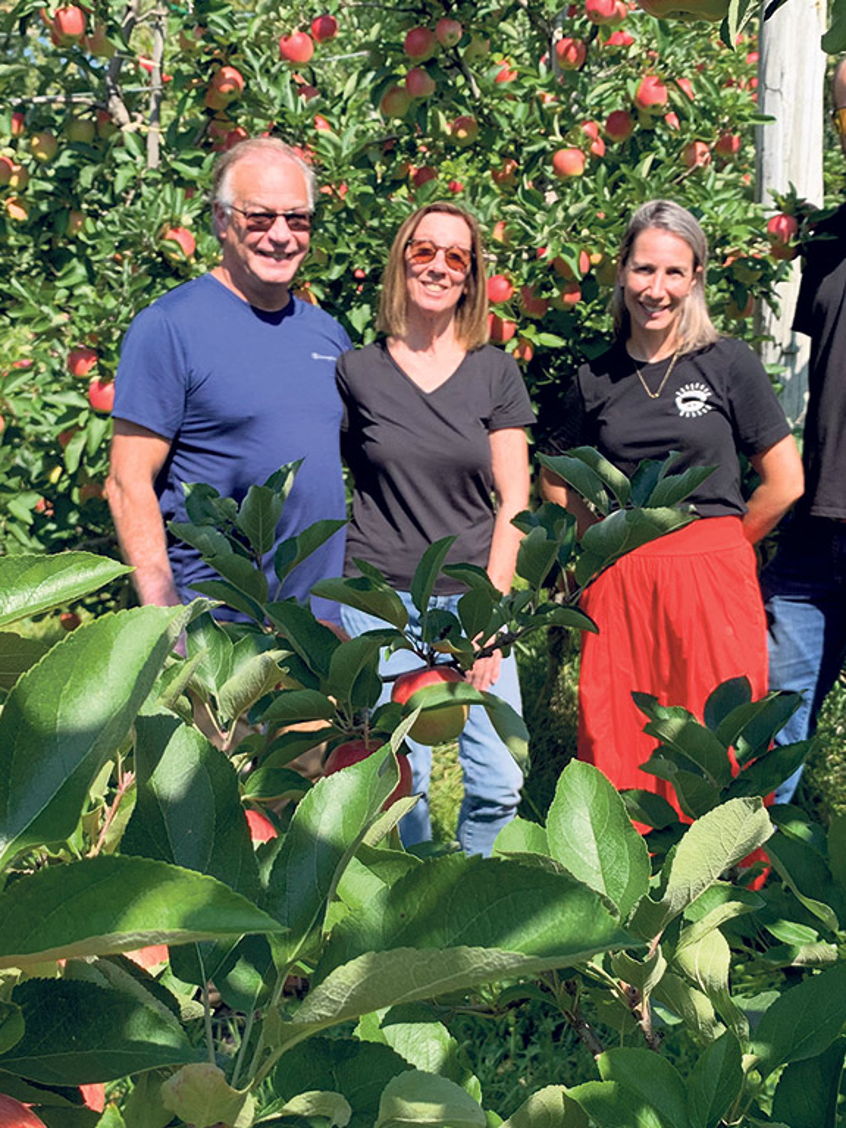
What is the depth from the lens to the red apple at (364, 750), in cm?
105.2
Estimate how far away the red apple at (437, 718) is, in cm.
112.3
